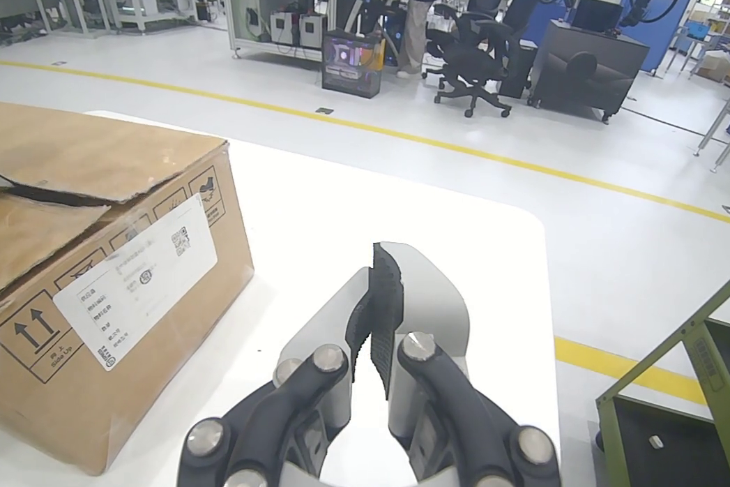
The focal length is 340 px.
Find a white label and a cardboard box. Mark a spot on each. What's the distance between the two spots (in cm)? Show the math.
White label: pixel (119, 298), depth ≈ 22.9 cm
Cardboard box: pixel (88, 281), depth ≈ 20.3 cm
Offset across the image ≈ 1.2 cm
Depth offset = 22.9 - 20.3 = 2.6 cm
Straight-line distance = √(offset across the image² + depth offset²) = √(1.2² + 2.6²) = 2.9 cm
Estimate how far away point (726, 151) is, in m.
2.585
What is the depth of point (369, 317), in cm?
11.9
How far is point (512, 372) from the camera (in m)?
0.350
